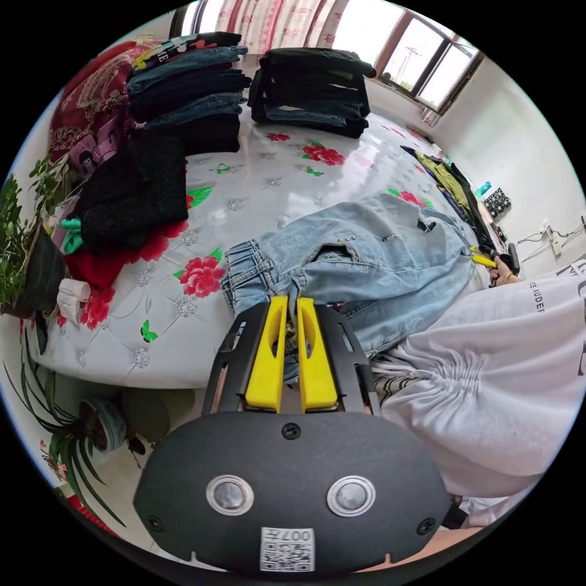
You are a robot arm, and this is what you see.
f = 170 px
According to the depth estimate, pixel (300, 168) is 39.4 cm from the camera.
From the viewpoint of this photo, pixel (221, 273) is 27.0 cm away.
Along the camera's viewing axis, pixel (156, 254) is 25.6 cm out.
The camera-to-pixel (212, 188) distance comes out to 32.1 cm.
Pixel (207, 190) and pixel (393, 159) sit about 81.6 cm from each other.
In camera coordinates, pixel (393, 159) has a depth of 56.7 cm.
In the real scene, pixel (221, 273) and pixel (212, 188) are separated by 22.8 cm, point to point.
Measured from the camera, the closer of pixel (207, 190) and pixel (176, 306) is pixel (176, 306).
